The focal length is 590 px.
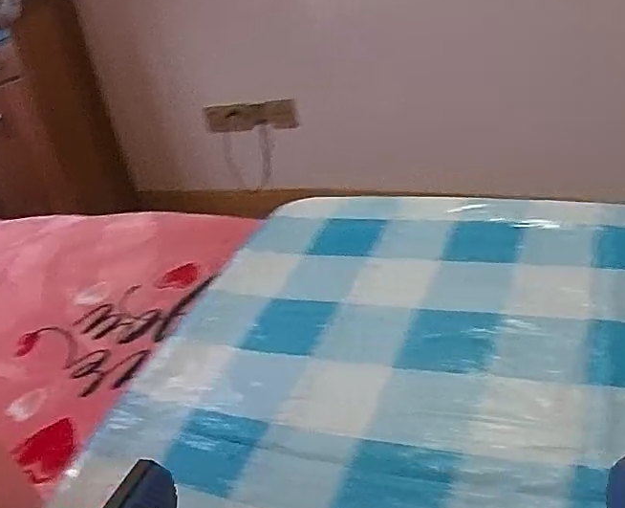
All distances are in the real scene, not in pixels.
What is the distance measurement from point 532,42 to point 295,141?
777mm

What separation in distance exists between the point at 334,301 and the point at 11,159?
204.2 centimetres

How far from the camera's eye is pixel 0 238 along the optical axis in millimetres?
1016

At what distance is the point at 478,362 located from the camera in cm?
32.9

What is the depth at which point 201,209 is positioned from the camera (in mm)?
2109

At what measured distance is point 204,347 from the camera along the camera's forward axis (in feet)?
1.33

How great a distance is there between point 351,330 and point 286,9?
137.0 centimetres

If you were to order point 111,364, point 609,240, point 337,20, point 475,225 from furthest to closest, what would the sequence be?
point 337,20
point 111,364
point 475,225
point 609,240

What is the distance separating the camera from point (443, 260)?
42.3 cm

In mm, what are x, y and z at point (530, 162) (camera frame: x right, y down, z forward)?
(559, -246, 1442)

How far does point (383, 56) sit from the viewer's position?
1.49 m

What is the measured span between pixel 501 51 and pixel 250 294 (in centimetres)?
113.5

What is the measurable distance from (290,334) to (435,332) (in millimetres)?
99

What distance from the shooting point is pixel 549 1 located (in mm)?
1192

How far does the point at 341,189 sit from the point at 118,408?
1.47 metres

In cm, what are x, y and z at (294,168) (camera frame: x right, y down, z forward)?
(-5.8, -26.7, 183.9)

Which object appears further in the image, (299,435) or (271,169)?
(271,169)

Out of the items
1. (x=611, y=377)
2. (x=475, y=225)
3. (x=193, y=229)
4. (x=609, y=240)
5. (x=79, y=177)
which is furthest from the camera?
(x=79, y=177)

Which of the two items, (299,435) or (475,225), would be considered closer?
(299,435)

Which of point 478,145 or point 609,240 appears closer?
point 609,240

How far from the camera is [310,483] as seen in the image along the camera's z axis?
0.29 m

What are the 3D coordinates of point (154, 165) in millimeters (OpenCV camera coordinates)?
(-597, -333, 2143)

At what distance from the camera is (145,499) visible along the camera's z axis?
10.0 cm
